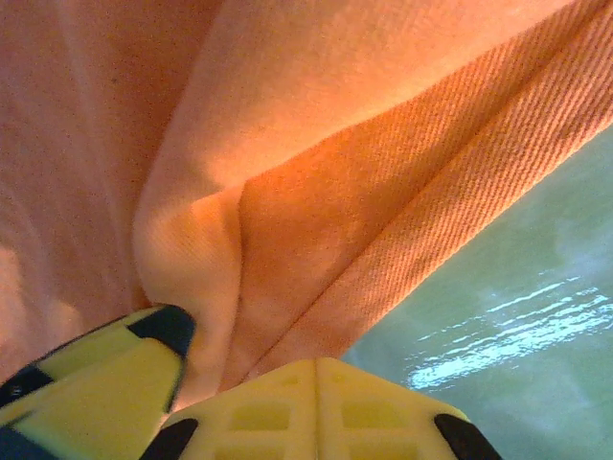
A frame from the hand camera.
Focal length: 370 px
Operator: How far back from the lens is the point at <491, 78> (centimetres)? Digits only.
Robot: 8.4
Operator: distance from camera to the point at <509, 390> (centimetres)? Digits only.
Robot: 11.2
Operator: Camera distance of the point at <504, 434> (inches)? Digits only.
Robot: 4.7
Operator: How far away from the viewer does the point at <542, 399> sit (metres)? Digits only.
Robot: 0.108
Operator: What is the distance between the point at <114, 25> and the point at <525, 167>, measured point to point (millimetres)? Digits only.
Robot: 144
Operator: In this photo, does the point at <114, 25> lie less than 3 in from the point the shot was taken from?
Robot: no
